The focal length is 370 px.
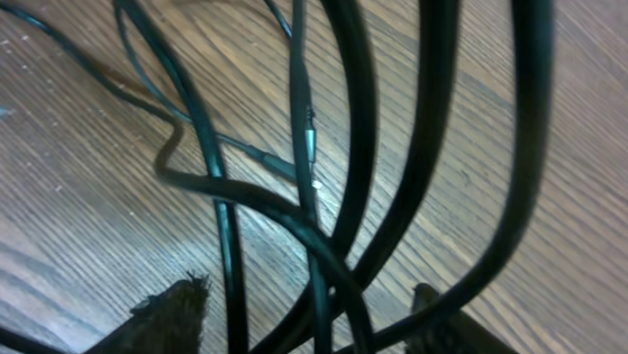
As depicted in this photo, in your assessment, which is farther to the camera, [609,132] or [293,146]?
[609,132]

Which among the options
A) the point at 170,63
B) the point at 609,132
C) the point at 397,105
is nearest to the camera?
the point at 170,63

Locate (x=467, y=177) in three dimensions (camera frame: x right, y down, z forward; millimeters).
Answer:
(105, 0, 249)

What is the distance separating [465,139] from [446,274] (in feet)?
0.307

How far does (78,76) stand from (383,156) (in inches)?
7.79

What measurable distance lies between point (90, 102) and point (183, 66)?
0.195ft

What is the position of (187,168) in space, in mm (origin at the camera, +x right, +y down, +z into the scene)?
(-76, -6, 218)

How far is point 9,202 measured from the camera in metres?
0.197

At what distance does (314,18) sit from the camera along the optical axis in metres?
0.256

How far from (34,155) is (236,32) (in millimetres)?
143

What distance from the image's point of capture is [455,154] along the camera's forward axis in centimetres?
25.2

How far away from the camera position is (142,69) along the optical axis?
226 mm

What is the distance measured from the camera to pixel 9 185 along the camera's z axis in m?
0.199

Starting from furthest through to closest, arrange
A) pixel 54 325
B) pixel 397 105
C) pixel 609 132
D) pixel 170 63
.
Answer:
pixel 609 132, pixel 397 105, pixel 170 63, pixel 54 325

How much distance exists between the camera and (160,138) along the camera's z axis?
21.9 centimetres

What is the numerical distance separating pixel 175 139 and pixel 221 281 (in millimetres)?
89

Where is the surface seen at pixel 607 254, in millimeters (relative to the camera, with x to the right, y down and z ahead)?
(204, 54, 255)

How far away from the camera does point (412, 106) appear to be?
0.255 meters

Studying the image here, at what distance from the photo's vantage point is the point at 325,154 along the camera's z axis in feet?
0.771

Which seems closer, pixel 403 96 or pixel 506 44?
pixel 403 96

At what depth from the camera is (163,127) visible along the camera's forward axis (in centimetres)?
22.1

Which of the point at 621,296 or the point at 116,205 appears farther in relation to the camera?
the point at 621,296

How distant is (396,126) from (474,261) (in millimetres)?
101
